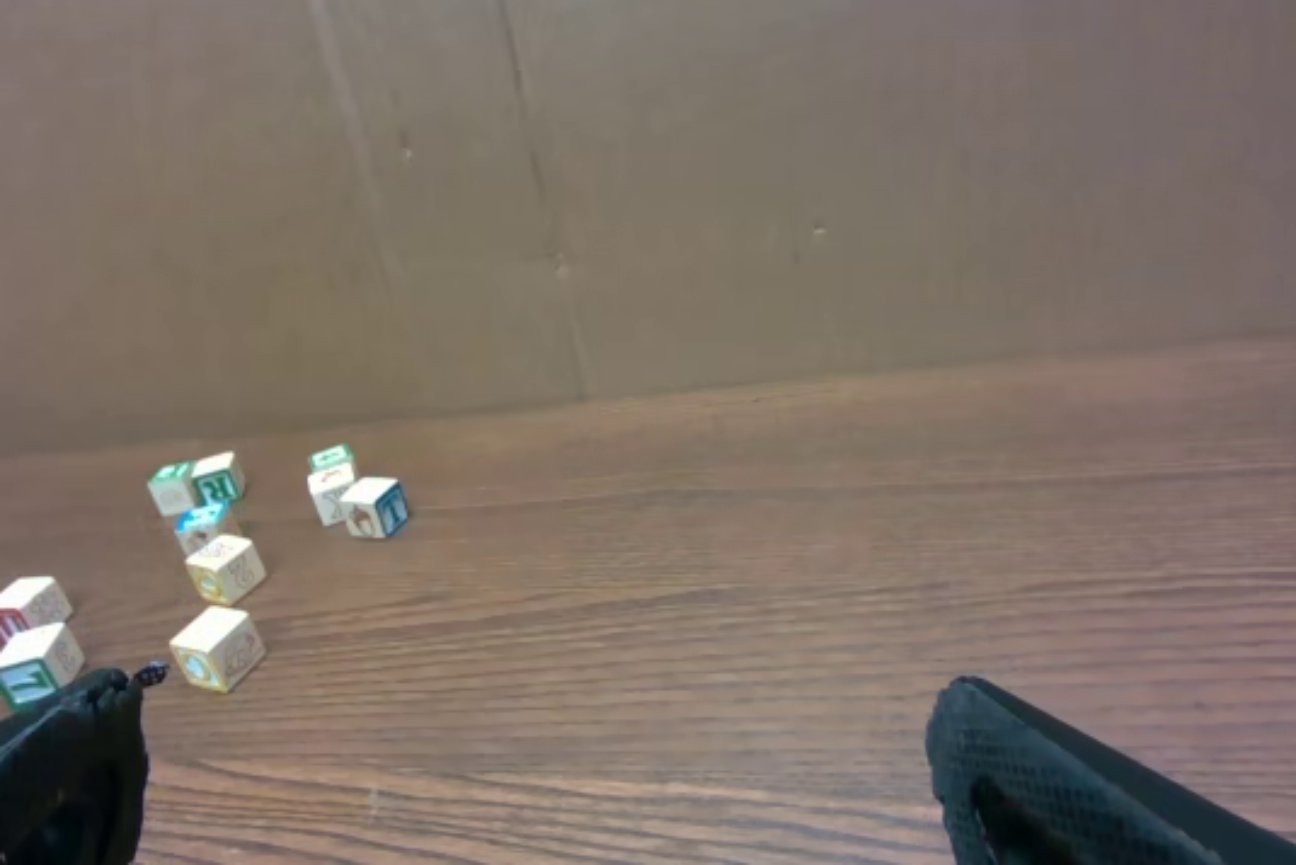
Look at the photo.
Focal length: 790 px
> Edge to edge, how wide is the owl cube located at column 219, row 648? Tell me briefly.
4.3 centimetres, roughly.
